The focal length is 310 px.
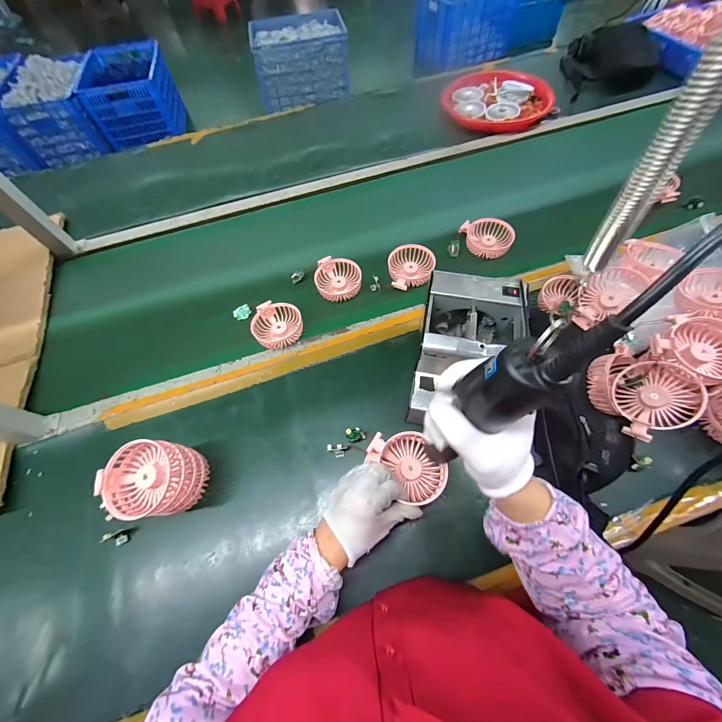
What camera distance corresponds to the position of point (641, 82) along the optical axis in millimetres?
808

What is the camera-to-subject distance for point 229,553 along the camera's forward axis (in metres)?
0.411

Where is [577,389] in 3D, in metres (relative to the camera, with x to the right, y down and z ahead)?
(0.298, 0.039, 0.421)

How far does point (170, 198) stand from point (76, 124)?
192.0 centimetres

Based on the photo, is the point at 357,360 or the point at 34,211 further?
the point at 34,211

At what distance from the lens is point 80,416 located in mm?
512

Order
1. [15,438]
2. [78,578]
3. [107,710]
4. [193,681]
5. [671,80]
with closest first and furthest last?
[193,681]
[107,710]
[78,578]
[15,438]
[671,80]

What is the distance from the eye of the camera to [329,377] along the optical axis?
20.15 inches

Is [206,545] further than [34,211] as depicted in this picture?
No

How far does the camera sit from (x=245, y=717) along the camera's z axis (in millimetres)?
223

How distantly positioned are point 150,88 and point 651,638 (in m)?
2.762

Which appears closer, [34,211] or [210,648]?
[210,648]

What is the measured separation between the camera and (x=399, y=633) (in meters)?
0.264

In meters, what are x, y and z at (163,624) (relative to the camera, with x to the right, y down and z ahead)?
(-0.243, 0.325, 0.377)

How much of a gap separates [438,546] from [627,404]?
1.090 ft

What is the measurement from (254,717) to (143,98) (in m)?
2.690

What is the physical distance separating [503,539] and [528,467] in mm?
94

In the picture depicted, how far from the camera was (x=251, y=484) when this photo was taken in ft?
1.493

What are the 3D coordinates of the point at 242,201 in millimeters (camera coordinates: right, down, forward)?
(-284, -380, 731)

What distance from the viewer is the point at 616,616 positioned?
260 mm

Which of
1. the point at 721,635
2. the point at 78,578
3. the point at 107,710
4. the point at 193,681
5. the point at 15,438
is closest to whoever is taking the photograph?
the point at 193,681

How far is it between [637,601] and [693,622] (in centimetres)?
121.0

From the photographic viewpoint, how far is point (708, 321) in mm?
405
